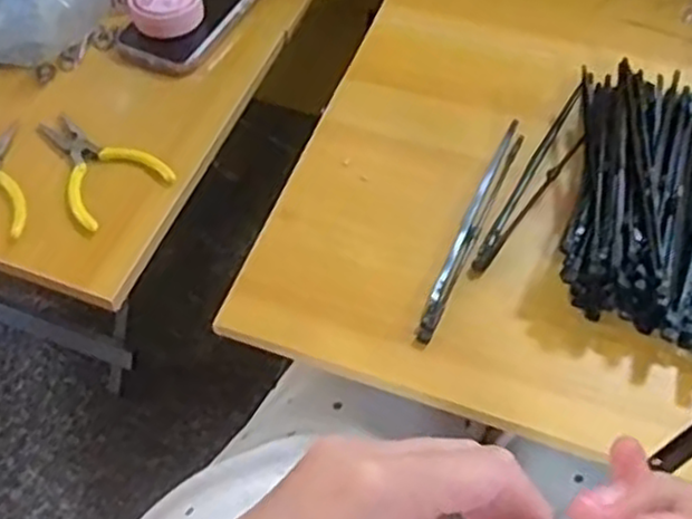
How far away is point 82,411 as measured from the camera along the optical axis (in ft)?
3.27

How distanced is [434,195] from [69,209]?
0.849 ft

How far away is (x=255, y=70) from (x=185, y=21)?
0.229 feet

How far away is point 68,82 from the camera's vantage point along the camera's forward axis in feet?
2.08

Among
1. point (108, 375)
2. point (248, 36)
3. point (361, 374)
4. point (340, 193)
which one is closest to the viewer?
point (361, 374)

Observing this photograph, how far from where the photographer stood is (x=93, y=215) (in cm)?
55.5

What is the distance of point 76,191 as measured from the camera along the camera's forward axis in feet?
1.85

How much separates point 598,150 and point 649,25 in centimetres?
17.8

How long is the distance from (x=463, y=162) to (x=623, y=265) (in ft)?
0.45

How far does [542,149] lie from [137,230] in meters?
0.28

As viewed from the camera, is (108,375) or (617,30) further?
(108,375)

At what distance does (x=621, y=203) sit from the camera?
1.551 feet

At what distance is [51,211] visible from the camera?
1.824ft

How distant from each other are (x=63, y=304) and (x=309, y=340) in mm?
702

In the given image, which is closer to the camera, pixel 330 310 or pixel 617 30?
pixel 330 310

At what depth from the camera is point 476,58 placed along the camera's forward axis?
595 mm

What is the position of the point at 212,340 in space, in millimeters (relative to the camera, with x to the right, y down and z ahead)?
(-174, 107, 1026)

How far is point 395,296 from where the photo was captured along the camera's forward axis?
0.48m

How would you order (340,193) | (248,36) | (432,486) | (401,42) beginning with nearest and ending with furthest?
1. (432,486)
2. (340,193)
3. (401,42)
4. (248,36)

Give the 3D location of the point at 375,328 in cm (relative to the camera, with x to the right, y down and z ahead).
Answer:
(1.7, 4.1, 47.0)

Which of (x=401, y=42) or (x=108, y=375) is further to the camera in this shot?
(x=108, y=375)

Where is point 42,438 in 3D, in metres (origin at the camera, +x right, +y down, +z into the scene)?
(-0.378, 0.223, 0.965)

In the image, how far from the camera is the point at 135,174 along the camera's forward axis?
574mm
